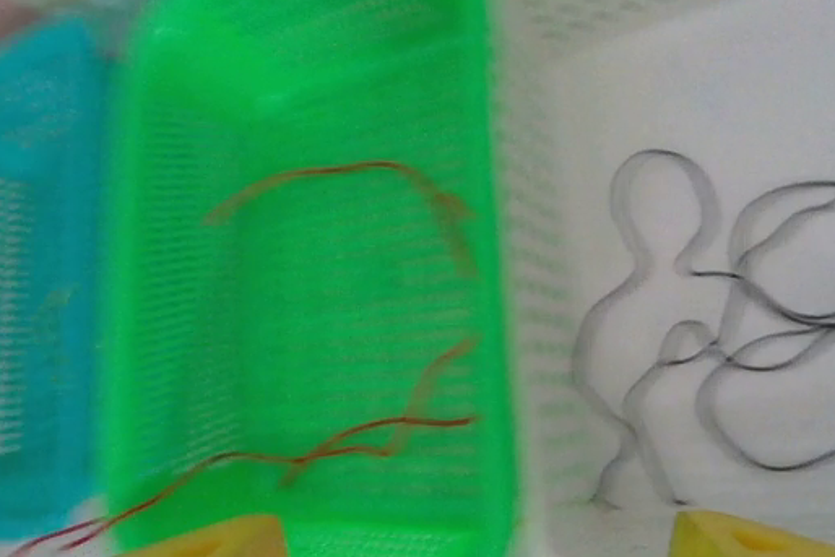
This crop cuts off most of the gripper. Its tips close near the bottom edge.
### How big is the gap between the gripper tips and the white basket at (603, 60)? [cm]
Straight-line range from the fingertips to the white basket at (603, 60): 33.6 cm.

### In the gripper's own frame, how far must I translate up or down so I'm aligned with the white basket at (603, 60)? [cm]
The TCP, moving up or down in the tool frame to center on the white basket at (603, 60), needs to go 3.7 cm up.

